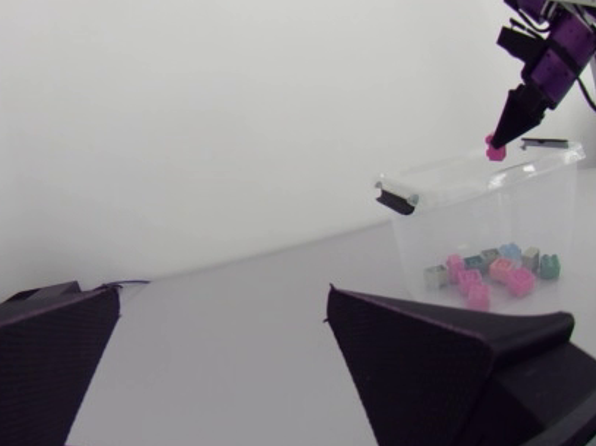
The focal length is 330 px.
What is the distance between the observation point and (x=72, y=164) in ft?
2.274

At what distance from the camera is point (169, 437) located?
0.900ft

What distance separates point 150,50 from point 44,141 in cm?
37.6

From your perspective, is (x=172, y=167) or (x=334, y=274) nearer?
(x=334, y=274)

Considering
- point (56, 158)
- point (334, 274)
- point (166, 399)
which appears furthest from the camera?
point (56, 158)

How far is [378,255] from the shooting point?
2.116 feet

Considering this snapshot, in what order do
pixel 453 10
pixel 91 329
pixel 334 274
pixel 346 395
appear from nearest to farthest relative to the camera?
pixel 91 329, pixel 346 395, pixel 334 274, pixel 453 10

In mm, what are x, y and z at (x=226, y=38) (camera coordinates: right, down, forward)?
(-151, -437, 687)

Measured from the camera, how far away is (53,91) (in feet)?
2.103

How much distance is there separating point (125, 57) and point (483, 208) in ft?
2.626

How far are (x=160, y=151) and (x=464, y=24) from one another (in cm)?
93.0

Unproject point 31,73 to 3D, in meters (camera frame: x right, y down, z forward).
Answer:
(-0.699, -0.414, 0.616)

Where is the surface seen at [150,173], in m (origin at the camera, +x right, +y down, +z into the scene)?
(-0.350, -0.120, 0.730)

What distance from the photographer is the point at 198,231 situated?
777 millimetres

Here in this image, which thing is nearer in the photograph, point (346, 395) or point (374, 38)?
point (346, 395)

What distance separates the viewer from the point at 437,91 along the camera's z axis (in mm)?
785

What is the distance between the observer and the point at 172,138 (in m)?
0.721

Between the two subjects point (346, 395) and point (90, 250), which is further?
point (90, 250)

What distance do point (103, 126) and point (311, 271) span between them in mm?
600

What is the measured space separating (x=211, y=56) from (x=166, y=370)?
0.669m

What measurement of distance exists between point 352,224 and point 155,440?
659 mm

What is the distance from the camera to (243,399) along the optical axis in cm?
32.8

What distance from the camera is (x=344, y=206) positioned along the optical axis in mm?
813
